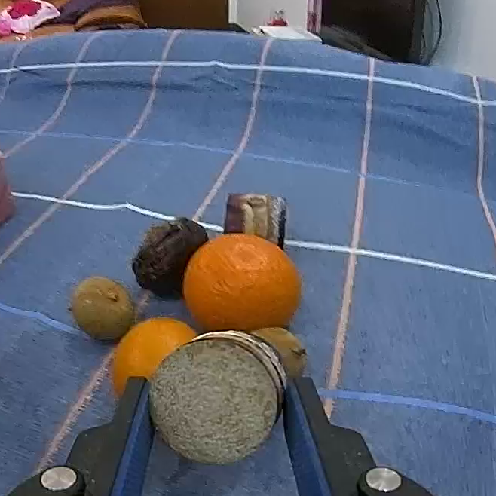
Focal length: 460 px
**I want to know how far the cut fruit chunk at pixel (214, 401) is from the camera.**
0.108 m.

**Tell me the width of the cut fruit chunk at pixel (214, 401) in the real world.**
0.033 m.

